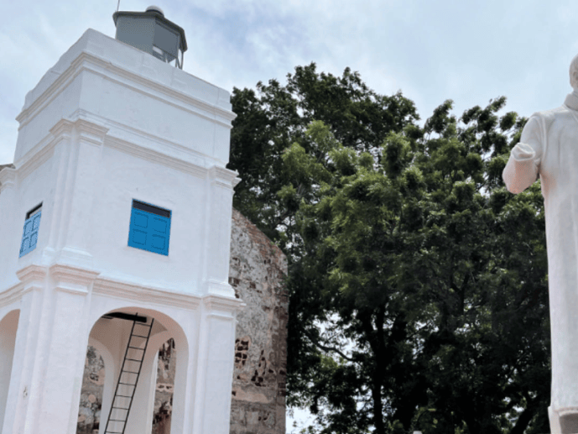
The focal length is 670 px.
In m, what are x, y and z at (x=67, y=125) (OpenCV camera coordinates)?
(-3.30, -1.36, 10.36)

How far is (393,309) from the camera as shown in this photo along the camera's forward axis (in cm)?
1610

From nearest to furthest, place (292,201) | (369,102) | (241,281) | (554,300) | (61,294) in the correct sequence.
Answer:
(554,300) → (61,294) → (241,281) → (292,201) → (369,102)

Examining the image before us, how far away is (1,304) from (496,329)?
9174 millimetres

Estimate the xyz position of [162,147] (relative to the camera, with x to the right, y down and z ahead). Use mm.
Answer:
(-2055, -1129, 11199)

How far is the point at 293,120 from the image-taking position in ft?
79.9

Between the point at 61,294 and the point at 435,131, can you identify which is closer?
the point at 61,294

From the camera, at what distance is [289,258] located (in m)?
20.2

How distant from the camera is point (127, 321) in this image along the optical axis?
11.9 meters

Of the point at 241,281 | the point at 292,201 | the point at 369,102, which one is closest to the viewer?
the point at 241,281

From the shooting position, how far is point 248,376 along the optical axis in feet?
52.4

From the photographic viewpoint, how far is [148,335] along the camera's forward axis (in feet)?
38.3

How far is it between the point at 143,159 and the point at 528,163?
8.48 m

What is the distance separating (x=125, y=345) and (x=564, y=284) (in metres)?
9.90

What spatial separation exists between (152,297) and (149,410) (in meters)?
2.33

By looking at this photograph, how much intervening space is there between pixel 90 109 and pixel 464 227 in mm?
7583

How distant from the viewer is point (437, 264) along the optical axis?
45.9 ft

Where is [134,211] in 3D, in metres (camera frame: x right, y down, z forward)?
(-2.38, -0.07, 10.63)

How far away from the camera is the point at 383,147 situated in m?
15.4

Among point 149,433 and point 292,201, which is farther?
point 292,201

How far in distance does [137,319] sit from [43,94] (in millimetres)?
4159

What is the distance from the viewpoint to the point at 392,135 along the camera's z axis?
50.2ft
